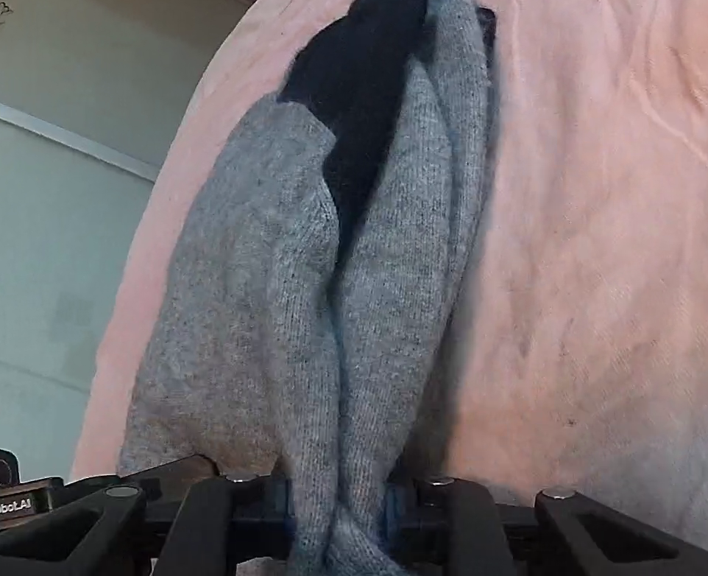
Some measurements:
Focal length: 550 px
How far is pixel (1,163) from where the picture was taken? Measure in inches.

33.6 inches

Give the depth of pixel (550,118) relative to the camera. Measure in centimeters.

14.8 centimeters

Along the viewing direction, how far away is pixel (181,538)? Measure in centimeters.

6.9 centimeters

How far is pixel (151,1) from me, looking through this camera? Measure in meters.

1.225 meters

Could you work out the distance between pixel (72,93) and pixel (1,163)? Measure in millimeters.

245 millimeters

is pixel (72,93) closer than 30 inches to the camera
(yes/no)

no

